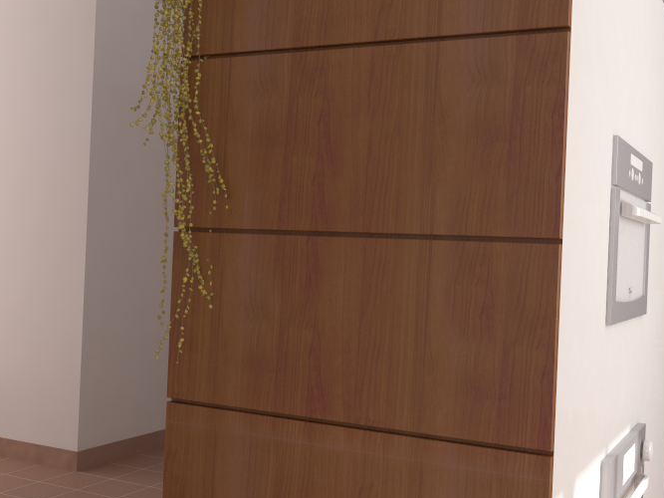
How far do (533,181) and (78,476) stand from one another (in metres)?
3.36

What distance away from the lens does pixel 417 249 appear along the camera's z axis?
5.87 feet

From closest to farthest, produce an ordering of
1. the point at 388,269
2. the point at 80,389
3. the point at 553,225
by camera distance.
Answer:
the point at 553,225 < the point at 388,269 < the point at 80,389

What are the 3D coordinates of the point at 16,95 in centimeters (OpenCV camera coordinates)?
(-168, -82, 469)

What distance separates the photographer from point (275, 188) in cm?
194

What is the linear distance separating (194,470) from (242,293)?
43cm

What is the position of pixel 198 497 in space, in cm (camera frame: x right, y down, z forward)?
(-31, 57, 202)

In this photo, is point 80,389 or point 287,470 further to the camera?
point 80,389

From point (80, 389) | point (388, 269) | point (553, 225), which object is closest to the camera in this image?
point (553, 225)

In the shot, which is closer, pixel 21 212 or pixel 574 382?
pixel 574 382

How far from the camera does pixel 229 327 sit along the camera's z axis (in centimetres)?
199

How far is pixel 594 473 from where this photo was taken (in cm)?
206

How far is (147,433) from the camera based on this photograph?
16.2 ft

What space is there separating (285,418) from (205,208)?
0.51 metres

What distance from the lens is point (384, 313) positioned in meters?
1.82

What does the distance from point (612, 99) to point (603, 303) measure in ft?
1.58

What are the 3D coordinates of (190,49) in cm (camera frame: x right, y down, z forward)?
(-33, -46, 205)

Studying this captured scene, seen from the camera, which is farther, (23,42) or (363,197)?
(23,42)

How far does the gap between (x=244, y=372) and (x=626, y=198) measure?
1.08m

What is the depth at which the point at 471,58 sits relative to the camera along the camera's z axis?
1.74 m

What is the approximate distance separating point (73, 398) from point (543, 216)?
3375 millimetres

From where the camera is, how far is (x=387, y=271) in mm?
1817

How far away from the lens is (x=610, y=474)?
6.94 ft
